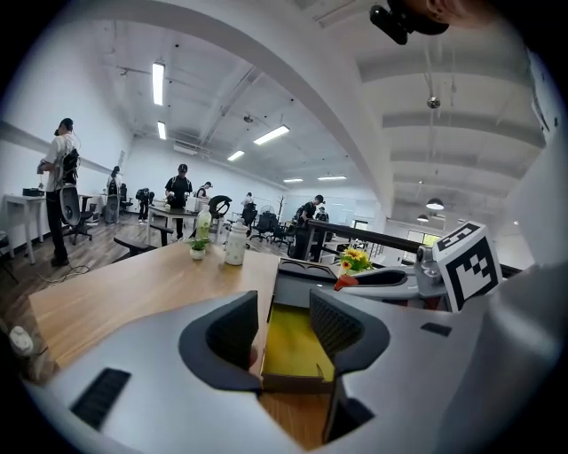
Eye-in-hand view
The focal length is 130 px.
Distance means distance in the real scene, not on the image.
Any idea how far point (333, 219) is from point (372, 143)?
356 centimeters
What depth does the camera see point (185, 171) at?
It's roughly 211 centimeters from the lens.
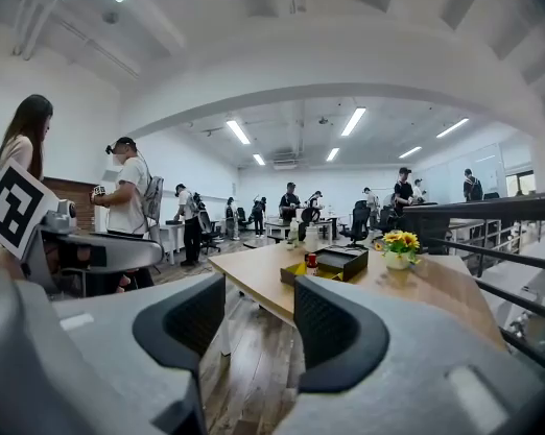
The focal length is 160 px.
Any idea how far point (285, 227) is from point (136, 85)?
341 centimeters
What depth does the camera see point (136, 85) at?
It's roughly 141 centimeters from the lens.
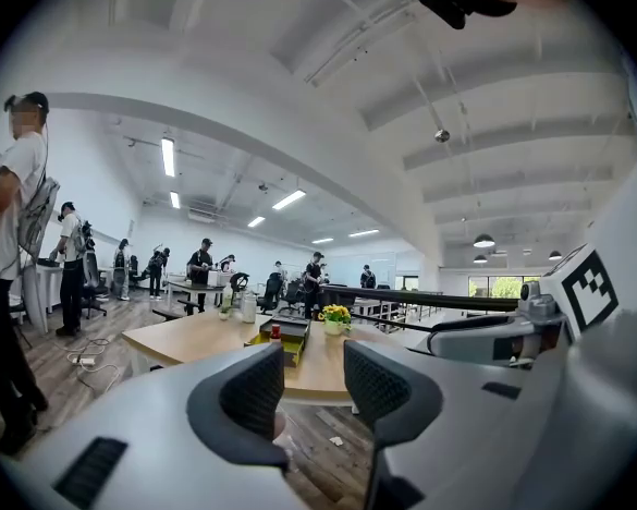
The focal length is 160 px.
Any idea how far point (221, 158) is from point (253, 179)?
101 centimeters
What depth does the camera see point (395, 256) at?
It's roughly 541 centimeters from the lens.
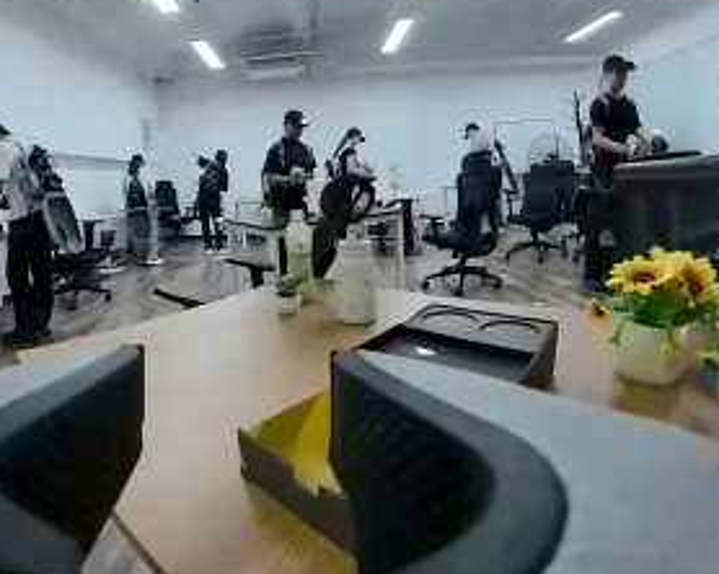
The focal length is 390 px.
Any idea how far point (29, 6) is from point (301, 104)?
392 centimeters
What depth does the camera see point (290, 60) at?
It's roughly 514 centimeters from the lens.
